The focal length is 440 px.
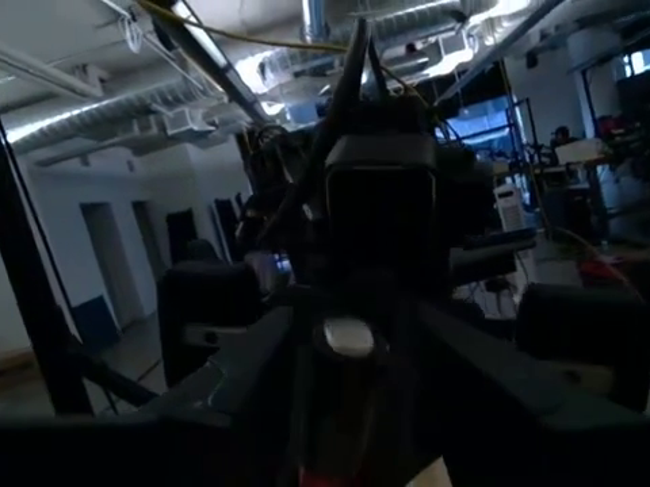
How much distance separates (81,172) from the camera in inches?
202.86

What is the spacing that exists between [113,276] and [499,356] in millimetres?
5855

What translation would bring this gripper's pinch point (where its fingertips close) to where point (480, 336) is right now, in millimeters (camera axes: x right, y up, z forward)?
(21, 1, -25)

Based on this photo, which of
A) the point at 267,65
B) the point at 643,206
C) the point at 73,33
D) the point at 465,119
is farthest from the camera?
the point at 465,119

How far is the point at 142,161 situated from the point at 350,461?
5.853m

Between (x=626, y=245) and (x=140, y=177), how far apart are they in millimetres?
5220

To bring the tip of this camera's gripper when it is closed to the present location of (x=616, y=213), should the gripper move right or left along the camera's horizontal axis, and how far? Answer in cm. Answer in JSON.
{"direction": "right", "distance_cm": 270.2}

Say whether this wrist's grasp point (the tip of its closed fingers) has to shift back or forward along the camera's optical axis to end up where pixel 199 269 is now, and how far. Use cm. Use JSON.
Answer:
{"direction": "forward", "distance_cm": 7.6}

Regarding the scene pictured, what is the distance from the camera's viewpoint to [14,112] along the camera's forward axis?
3976 mm

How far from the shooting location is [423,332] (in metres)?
0.096

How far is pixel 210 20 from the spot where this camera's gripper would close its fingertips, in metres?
4.031

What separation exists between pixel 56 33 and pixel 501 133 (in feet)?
14.567

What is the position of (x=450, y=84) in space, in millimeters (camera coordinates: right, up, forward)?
(1459, 1858, 5154)

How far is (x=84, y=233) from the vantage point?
5086mm

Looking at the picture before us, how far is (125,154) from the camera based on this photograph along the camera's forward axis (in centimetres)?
538.1

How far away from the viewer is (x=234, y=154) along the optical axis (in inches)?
220.07

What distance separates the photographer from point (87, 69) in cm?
387.1

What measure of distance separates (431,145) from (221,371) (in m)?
0.139

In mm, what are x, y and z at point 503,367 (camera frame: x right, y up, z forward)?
(29, -20, 71)

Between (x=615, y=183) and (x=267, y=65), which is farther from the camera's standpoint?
(x=267, y=65)

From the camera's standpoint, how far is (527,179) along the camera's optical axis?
450.8cm

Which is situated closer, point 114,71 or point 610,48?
point 114,71

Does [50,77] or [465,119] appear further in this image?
[465,119]

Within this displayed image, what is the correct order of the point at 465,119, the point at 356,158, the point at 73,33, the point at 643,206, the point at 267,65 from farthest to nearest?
the point at 465,119
the point at 267,65
the point at 643,206
the point at 73,33
the point at 356,158

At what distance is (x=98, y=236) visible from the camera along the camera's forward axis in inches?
206.53

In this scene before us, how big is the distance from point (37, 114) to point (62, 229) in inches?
56.23

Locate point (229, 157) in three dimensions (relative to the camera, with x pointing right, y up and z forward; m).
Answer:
(-1.219, 1.094, 5.576)
